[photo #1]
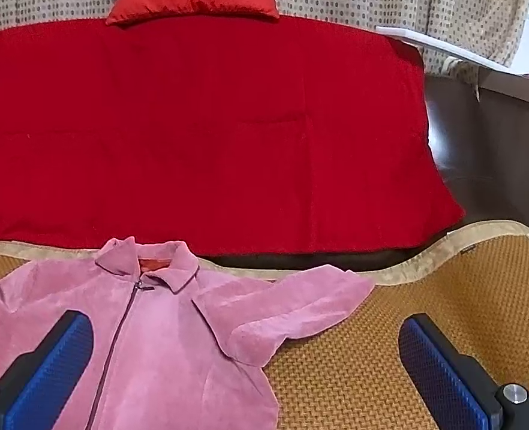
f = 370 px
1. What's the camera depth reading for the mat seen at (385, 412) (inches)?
15.2 inches
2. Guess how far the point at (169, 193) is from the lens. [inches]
27.7 inches
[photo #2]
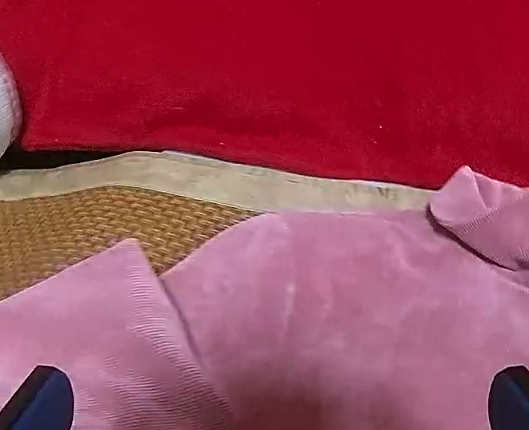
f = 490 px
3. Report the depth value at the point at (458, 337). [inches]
10.0 inches
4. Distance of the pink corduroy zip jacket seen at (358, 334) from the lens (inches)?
10.3 inches
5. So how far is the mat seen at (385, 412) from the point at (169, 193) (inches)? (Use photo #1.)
21.3 inches
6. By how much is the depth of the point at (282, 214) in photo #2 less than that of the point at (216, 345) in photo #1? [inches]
4.5 inches
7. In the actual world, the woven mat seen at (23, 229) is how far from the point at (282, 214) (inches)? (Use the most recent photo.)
8.0 inches
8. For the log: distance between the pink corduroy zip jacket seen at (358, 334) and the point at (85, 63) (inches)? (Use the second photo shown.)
13.7 inches
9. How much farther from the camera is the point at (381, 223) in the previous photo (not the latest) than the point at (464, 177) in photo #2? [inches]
16.0 inches
